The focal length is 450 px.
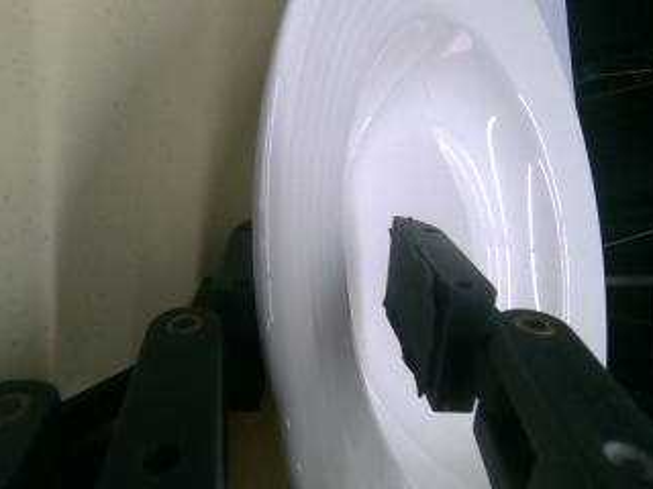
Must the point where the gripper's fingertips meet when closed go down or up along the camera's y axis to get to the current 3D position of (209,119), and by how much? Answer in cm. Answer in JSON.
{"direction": "up", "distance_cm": 3.6}

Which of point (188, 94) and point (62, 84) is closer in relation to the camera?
point (62, 84)

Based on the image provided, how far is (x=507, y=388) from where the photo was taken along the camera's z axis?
65 millimetres

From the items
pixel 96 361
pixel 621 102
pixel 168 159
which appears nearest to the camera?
pixel 96 361

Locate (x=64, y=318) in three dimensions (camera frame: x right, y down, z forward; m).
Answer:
(-0.044, 0.013, 0.071)

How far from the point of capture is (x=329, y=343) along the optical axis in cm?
7.9

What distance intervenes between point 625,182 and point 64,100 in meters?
1.70

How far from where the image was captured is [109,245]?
84 millimetres

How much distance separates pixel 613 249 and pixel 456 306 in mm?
1658

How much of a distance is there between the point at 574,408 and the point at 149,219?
80 mm

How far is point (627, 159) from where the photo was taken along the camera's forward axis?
4.782ft

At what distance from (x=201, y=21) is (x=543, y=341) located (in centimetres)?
9.7

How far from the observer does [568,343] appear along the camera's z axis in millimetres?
70

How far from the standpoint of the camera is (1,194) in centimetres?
6.9

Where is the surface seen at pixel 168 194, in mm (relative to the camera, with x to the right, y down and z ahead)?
(-34, -11, 94)

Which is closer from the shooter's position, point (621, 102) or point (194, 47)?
point (194, 47)

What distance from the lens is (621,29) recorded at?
1465 millimetres

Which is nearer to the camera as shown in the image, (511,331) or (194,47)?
(511,331)

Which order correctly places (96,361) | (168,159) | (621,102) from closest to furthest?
(96,361), (168,159), (621,102)

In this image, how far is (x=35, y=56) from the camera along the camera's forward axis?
0.07 m

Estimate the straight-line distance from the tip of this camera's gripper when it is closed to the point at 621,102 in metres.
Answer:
1.73

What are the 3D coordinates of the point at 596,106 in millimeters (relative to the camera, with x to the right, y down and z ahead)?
(896, -459, 1529)

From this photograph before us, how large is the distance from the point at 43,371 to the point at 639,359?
1761mm

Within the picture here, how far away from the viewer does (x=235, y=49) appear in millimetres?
110

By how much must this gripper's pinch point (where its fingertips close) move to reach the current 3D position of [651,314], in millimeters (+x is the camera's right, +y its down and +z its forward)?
(995, 210, 1310)

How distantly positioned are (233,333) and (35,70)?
0.06 meters

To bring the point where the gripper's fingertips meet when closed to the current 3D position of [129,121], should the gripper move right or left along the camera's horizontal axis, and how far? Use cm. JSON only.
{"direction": "left", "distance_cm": 4.1}
